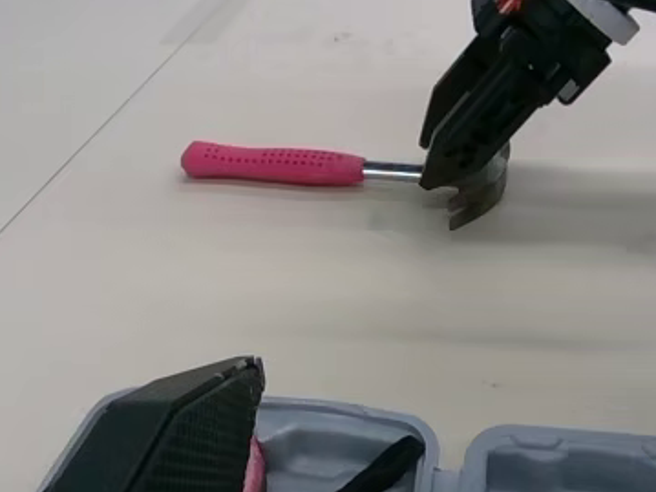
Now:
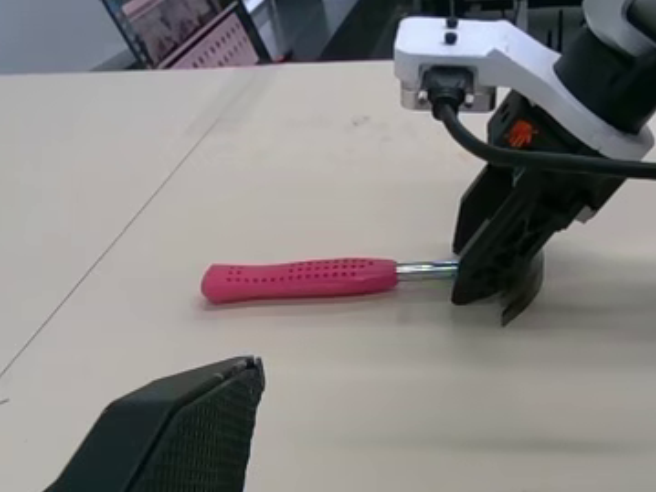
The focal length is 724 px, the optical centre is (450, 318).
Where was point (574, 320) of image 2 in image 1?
[542, 229]
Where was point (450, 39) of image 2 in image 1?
moved
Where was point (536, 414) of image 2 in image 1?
[499, 312]
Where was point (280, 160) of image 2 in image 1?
[257, 71]
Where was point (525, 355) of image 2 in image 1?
[492, 259]
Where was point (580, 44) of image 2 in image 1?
moved
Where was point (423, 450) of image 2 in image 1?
[388, 341]
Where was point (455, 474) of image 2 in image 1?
[418, 363]
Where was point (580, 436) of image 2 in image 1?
[541, 333]
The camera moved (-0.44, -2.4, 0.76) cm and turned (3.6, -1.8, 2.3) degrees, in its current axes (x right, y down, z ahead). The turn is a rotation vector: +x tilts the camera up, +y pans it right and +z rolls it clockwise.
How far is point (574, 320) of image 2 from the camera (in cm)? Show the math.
Same point in image 1: (542, 229)
Lens distortion: small
Without the rotation = (542, 229) rotated by (-3.6, 1.8, -2.3) degrees = (562, 271)
Shift in y = 271 - 320 = -49 px
Pixels from centre = 271 - 318 = -47 px
Depth = (focal length × move down - pixels from centre × move ahead) / shift = (724 × (-2.4) - (-47) × 0.76) / (-49) = (-1737.6 - (-35.72)) / (-49) = -1701.88 / (-49) = 34.7 cm
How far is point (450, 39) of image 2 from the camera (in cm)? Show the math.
Same point in image 1: it moved, so can't triangulate
Depth ≈ 30.0 cm
